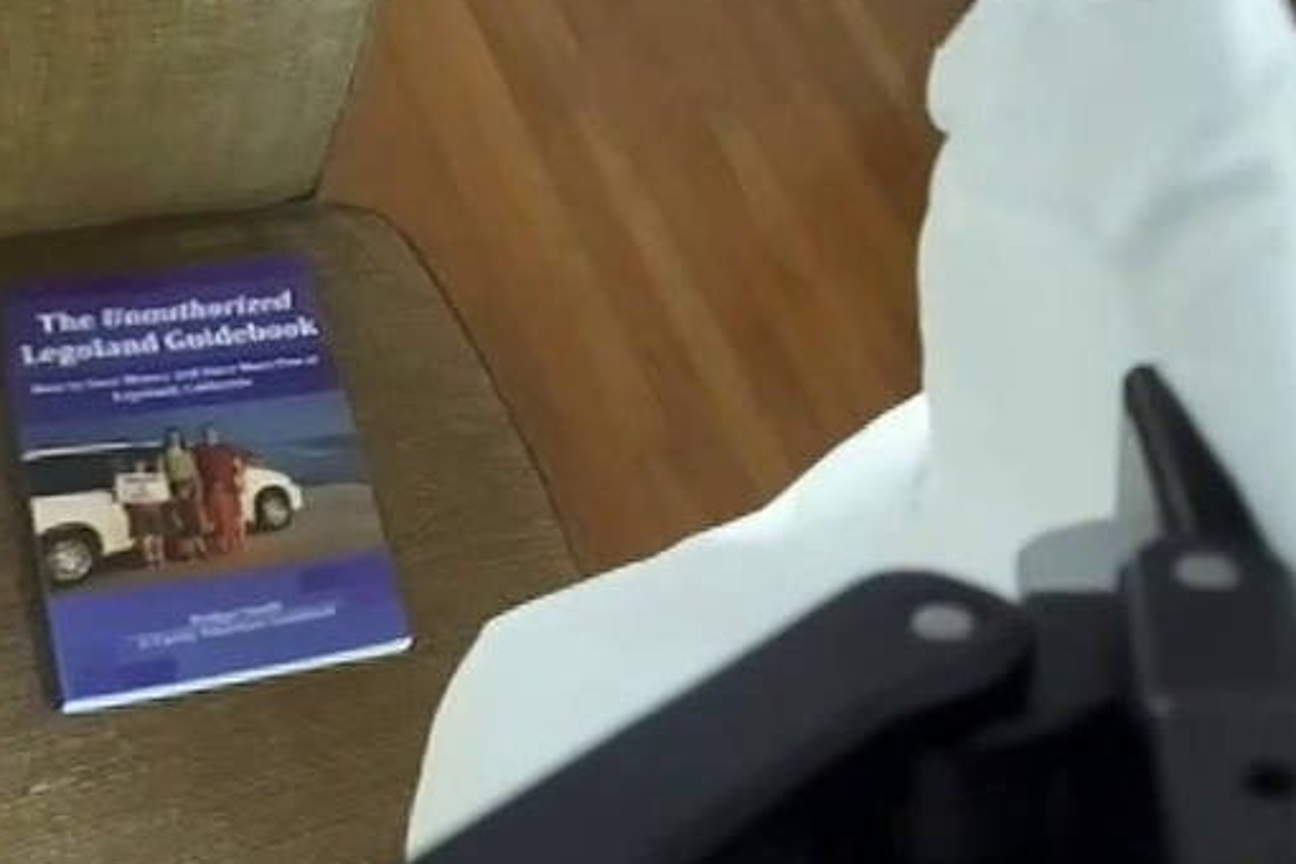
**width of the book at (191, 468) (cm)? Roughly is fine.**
15cm

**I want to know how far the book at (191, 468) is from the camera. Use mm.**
890mm

